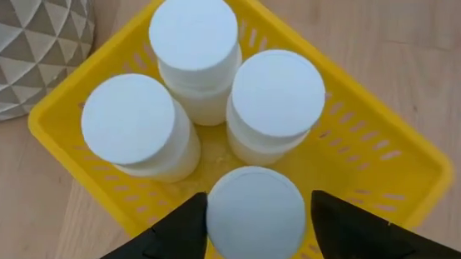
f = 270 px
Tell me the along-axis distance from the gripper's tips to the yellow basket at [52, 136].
Estimated 11 millimetres.
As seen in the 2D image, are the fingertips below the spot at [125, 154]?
Yes.
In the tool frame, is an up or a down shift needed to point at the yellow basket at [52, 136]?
Go up.
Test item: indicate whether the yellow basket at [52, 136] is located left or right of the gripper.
My answer: left.
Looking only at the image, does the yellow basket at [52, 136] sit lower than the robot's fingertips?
No.
